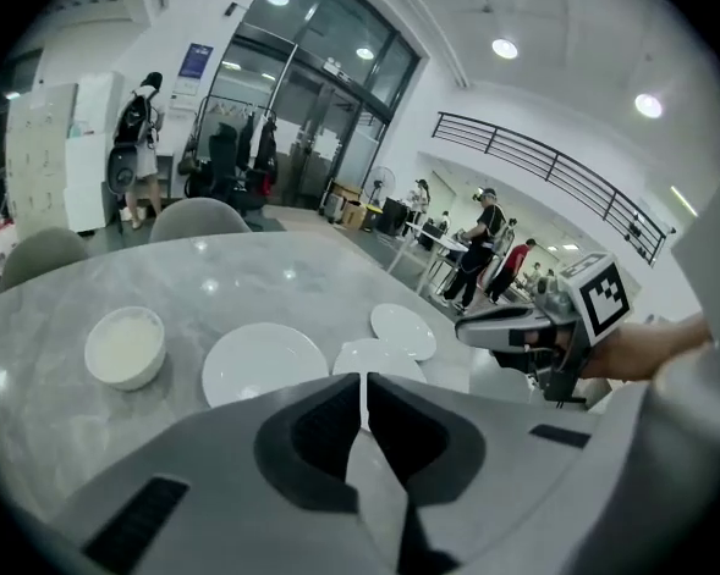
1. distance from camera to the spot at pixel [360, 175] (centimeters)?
approx. 376 centimeters
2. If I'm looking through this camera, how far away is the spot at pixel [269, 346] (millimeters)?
approx. 234 millimeters
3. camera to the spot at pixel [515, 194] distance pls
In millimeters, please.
approx. 3052 millimeters
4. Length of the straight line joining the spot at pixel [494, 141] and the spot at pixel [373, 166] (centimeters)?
approx. 285 centimeters
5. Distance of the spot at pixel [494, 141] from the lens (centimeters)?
approx. 282 centimeters
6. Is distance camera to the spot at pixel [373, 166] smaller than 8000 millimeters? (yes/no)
yes
